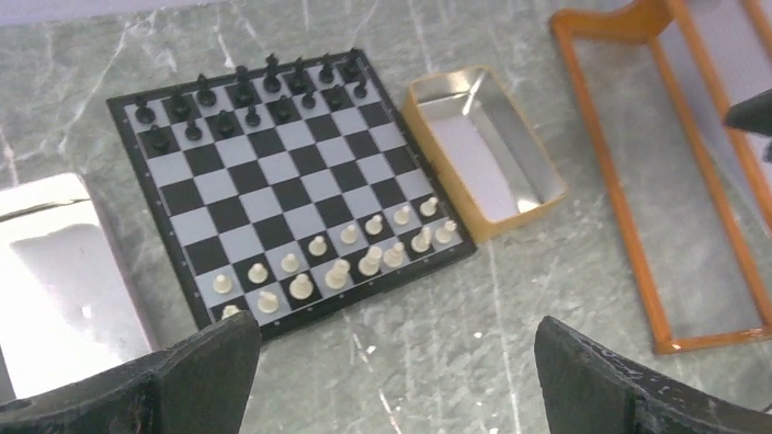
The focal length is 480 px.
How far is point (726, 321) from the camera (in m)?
0.580
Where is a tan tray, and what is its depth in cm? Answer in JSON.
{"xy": [503, 185], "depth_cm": 56.6}
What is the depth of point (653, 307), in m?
0.535
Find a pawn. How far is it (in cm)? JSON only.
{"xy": [194, 134], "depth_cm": 46.4}
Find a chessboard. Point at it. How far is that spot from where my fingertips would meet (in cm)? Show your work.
Where the fingertips would meet: at (394, 321), depth ≈ 14.9 cm
Chessboard: at (307, 219), depth ≈ 46.7 cm
Forward = object depth − fingertip depth = 46.7 − 14.9 = 31.8 cm
Right of the fingertips ≈ -9.9 cm
Down from the fingertips ≈ -6.3 cm
Distance = √(forward² + right² + down²) = √(31.8² + (-9.9)² + (-6.3)²) = 33.9 cm
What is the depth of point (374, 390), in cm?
44.0
